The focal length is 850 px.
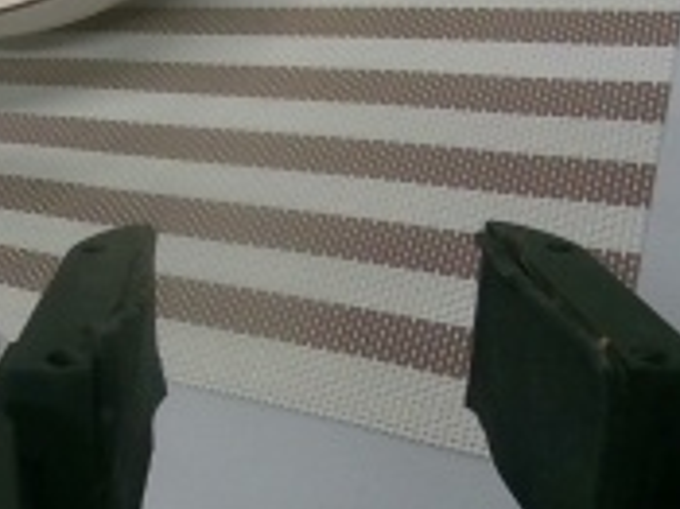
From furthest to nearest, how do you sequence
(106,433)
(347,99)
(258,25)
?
(258,25), (347,99), (106,433)

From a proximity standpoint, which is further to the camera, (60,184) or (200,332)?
(60,184)

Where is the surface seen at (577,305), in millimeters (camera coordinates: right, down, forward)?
(22, 5, 84)

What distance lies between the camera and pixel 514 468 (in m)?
0.09

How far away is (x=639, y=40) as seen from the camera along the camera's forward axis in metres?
0.21

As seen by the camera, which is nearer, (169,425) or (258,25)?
(169,425)

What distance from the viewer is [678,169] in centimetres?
18.9

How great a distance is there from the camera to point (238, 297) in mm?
198

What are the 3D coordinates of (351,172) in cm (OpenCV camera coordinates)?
(0.2, -2.0, 20.9)

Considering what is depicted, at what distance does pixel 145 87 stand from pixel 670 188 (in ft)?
0.47

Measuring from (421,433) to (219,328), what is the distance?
0.05 metres

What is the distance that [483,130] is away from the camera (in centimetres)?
20.6

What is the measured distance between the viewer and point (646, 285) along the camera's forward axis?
0.582 feet

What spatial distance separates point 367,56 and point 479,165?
4.9cm

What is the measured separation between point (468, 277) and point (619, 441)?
0.11 m

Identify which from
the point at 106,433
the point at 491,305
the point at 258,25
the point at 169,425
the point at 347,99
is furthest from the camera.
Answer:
the point at 258,25

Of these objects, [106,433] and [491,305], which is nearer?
[106,433]

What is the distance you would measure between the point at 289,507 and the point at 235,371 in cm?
3.3

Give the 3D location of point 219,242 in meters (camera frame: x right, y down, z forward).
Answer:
(-0.030, -0.003, 0.208)

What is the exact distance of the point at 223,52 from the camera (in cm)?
24.2

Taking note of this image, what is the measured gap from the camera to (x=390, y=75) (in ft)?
0.73

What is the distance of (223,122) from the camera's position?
0.23 metres

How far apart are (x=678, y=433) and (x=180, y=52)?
202 mm
